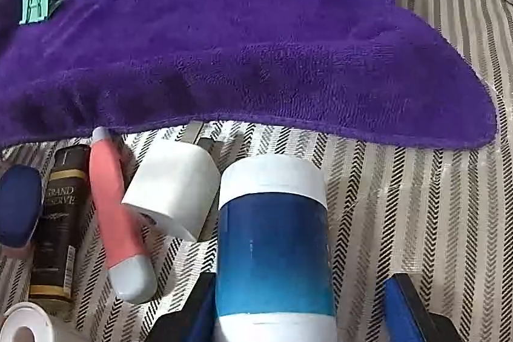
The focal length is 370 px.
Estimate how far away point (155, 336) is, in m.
0.081
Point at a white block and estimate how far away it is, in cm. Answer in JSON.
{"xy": [172, 195], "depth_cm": 12.0}
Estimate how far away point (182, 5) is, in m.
0.208
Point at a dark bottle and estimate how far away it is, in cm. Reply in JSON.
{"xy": [60, 235], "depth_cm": 13.4}
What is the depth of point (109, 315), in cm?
12.5
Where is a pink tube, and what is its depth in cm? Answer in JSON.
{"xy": [114, 210], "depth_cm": 13.4}
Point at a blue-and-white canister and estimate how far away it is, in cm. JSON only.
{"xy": [278, 289], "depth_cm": 9.5}
